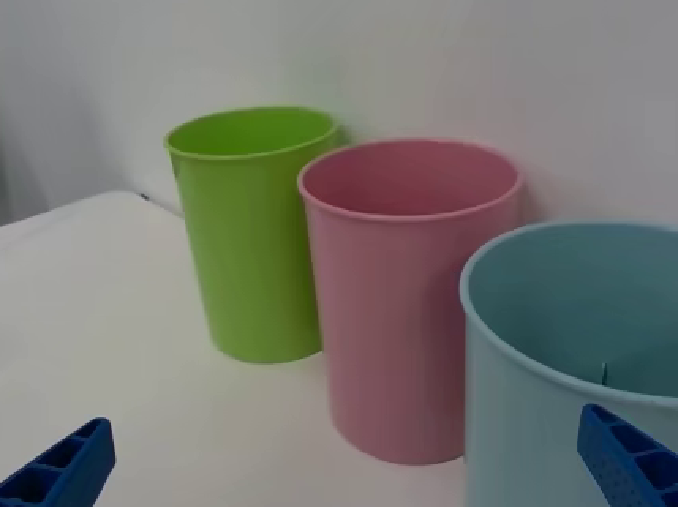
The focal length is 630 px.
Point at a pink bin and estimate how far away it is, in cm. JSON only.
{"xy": [389, 247], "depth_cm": 40.3}
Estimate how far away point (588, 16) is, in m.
0.405
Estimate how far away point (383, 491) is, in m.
0.477
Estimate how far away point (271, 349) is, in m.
0.622
